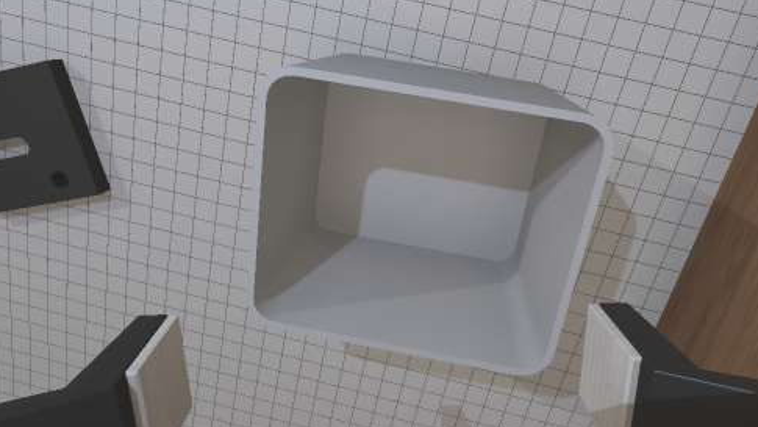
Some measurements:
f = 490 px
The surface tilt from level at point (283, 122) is 90°.
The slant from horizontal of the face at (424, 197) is 0°.
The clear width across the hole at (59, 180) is 1.3 cm.
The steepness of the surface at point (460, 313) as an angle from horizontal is 90°.
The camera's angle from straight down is 22°.
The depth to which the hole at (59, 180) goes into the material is 1.0 cm.
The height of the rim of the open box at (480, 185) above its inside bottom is 10.9 cm.
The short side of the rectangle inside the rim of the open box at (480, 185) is 11.4 cm.
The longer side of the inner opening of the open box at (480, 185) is 13.4 cm.
